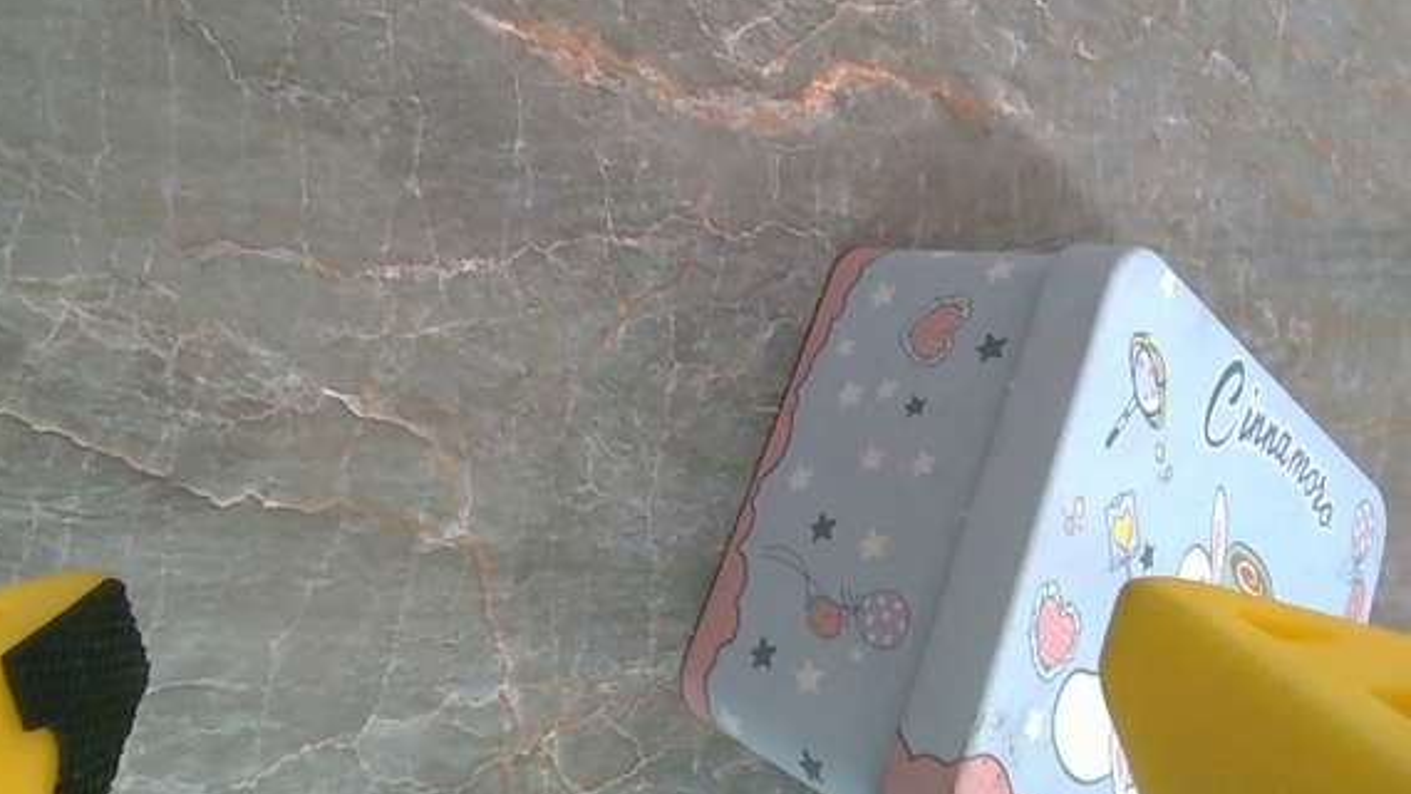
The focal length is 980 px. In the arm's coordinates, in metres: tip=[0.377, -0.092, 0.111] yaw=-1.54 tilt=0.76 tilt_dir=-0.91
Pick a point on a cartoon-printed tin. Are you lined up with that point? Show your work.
Cartoon-printed tin: at (1017, 432)
Spot straight below the gripper: (281, 446)
Error right in the picture ≈ 0.121 m
Error up in the picture ≈ -0.004 m
Picture right, in the arm's axes = (cos(yaw), sin(yaw)) = (cos(-1.54), sin(-1.54)) = (0.031, -1.000)
Picture up, in the arm's axes = (-sin(yaw), cos(yaw)) = (1.000, 0.031)
Move = error right × picture right + error up × picture up = 0.121 × (0.031, -1.000) + (-0.004) × (1.000, 0.031) = (0.000, -0.121) m
New position = tip + move = (0.377, -0.092) + (0.000, -0.121) = (0.377, -0.213) m
Distance to move = √(0.000² + (-0.121)²) = 0.121 m
Lined up (within 0.02 m)? 0.121 ≥ 0.02, so no
